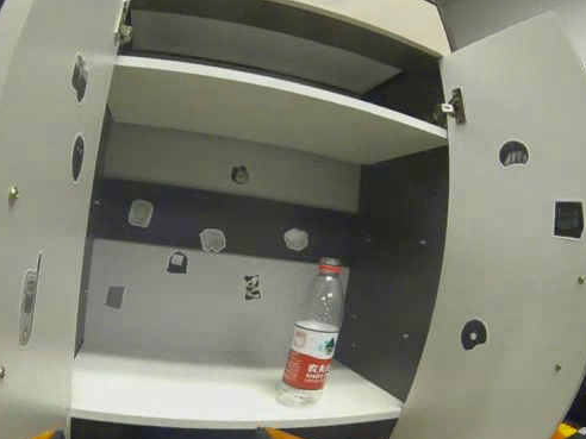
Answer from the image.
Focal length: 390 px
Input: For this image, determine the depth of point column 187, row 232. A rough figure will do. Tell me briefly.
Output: It's about 66 cm away.
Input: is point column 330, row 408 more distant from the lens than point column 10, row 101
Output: yes
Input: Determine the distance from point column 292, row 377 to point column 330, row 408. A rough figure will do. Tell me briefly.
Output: About 9 cm.
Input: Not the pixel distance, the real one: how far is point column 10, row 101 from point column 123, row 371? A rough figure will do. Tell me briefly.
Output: 49 cm
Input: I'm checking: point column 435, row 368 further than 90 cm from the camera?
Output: no
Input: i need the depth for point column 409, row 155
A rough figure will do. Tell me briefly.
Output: Somewhere near 65 cm.
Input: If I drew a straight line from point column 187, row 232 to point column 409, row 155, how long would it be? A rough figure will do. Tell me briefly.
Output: ~43 cm
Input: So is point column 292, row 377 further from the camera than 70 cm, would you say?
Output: no
